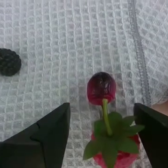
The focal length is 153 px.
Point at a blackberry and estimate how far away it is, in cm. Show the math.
Position in the image: (4, 61)
Edge pixels: (4, 48), (4, 75)
Size in pixels = 75 - 48 = 27 px
Real size ≈ 2.2 cm
Depth = focal length * real size / size in pixels = 153 * 2.2 / 27 = 12.5 cm
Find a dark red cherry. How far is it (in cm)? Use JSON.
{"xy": [102, 87], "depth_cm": 10.1}
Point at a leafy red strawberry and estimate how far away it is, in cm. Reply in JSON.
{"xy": [109, 151], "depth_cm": 8.5}
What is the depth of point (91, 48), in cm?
12.9
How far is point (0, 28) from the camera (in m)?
0.137
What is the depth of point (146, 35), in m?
0.130
